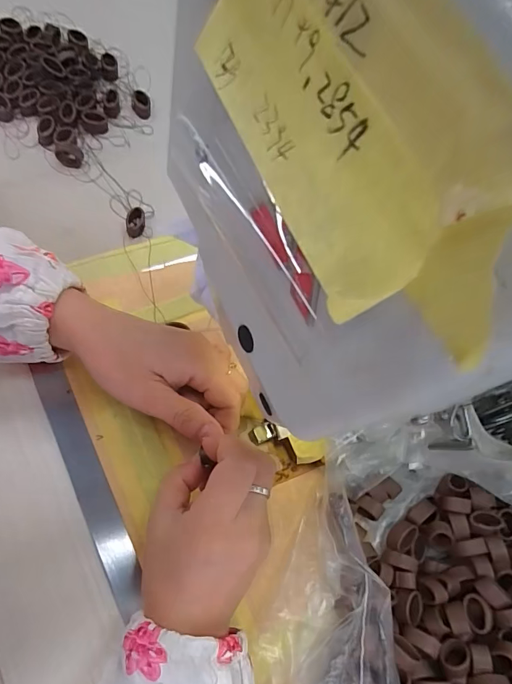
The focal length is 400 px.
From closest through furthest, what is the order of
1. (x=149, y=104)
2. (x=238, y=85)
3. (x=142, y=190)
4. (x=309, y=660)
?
(x=238, y=85) → (x=309, y=660) → (x=142, y=190) → (x=149, y=104)

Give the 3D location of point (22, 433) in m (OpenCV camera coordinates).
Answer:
(-0.162, 0.064, 0.245)

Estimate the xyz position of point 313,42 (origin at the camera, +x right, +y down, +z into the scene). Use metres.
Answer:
(0.008, -0.051, 0.091)

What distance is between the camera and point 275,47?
9.7 centimetres

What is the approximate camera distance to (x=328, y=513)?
245 millimetres

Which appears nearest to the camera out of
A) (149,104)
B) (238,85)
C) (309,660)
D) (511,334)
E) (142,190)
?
(511,334)

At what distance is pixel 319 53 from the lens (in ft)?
0.294

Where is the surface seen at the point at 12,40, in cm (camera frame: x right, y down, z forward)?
(-21.8, -25.0, 38.4)

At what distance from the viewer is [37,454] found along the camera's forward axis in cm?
24.2

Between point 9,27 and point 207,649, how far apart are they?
51.0cm

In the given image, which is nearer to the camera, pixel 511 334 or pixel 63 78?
pixel 511 334

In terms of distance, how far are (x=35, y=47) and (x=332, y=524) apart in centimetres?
46.1

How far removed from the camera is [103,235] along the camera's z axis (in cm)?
32.9

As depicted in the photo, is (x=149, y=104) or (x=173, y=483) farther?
(x=149, y=104)

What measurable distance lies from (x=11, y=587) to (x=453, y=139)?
28.0 centimetres

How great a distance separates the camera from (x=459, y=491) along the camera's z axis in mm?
283

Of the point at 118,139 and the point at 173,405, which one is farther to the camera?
the point at 118,139

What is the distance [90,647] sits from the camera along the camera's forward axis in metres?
0.193

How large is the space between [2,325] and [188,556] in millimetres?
166

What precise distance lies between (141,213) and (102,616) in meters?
0.299

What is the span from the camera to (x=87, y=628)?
198mm

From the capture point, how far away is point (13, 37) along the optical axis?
0.386 meters

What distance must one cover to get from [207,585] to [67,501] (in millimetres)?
123
